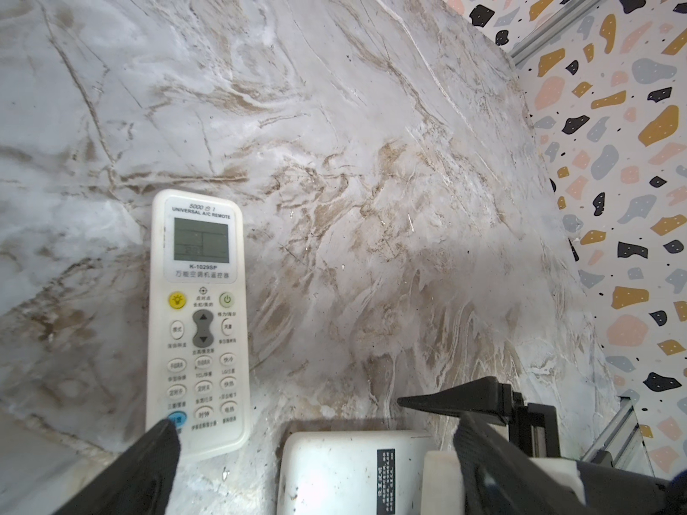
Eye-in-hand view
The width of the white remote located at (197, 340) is 4.9 centimetres.
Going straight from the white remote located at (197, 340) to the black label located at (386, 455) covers 15.1 centimetres.
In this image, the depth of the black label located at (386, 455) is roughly 20.3 centimetres.
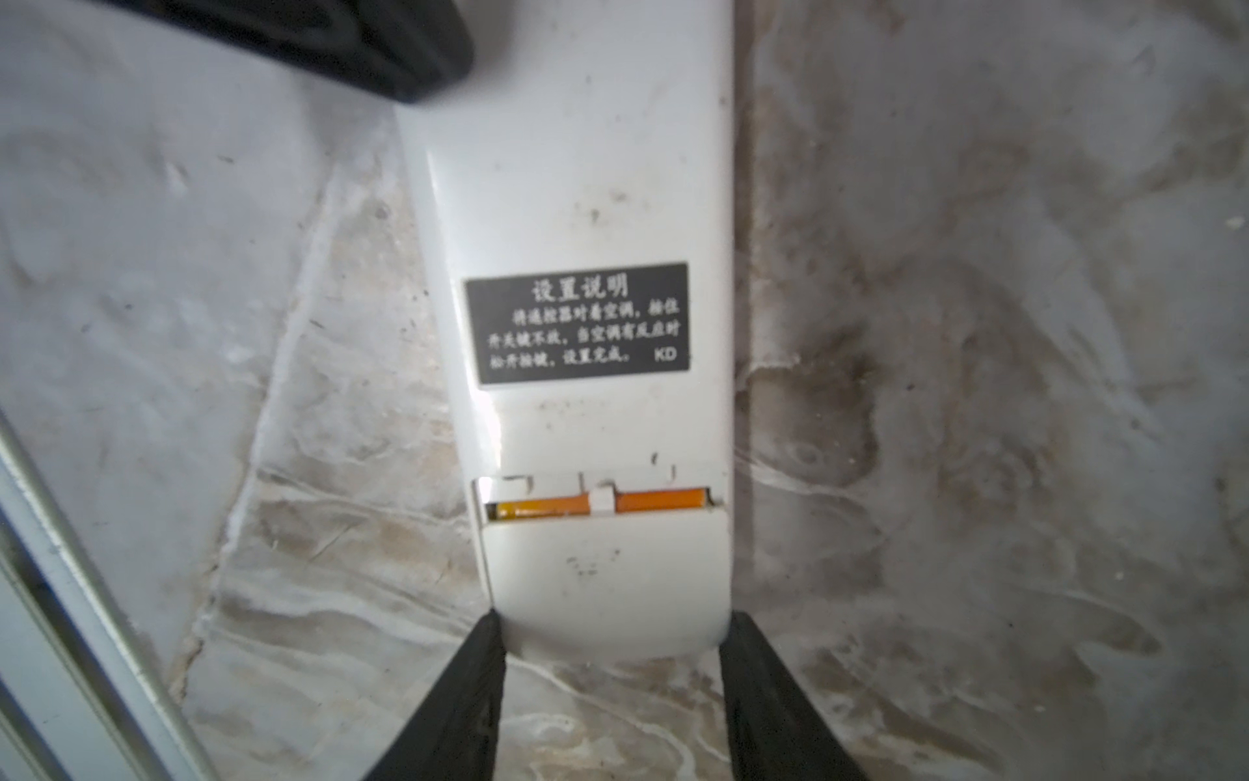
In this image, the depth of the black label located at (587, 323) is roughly 7.3 centimetres.
